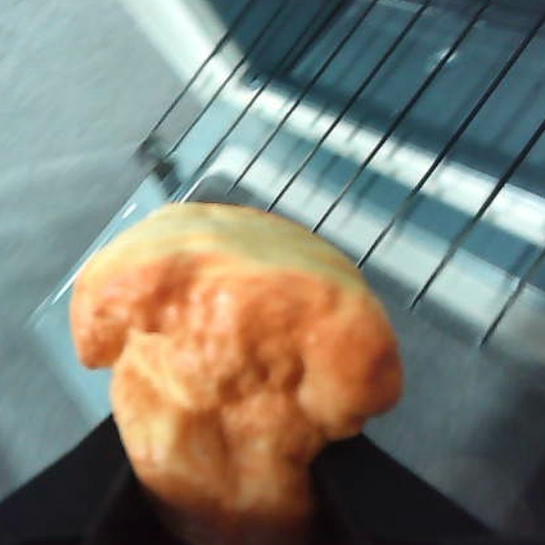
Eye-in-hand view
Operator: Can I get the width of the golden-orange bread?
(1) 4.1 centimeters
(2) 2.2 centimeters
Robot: (1)
